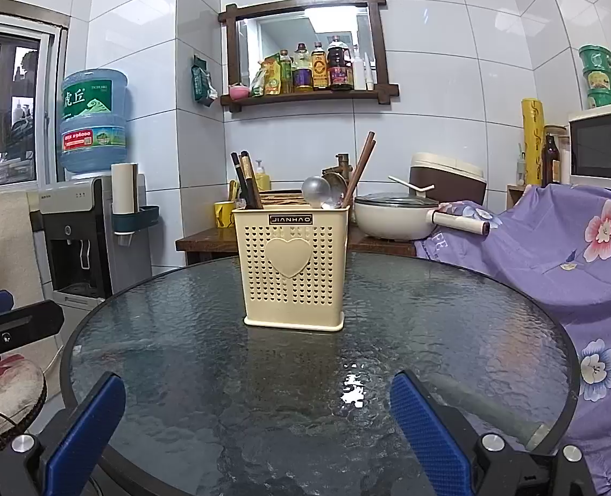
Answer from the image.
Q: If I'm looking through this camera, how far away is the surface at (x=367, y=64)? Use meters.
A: 1.249 meters
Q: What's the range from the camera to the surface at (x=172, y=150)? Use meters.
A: 1.108 meters
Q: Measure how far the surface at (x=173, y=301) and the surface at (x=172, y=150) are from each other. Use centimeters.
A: 77.3 centimeters
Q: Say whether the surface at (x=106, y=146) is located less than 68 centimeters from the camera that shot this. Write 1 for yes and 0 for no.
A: 0
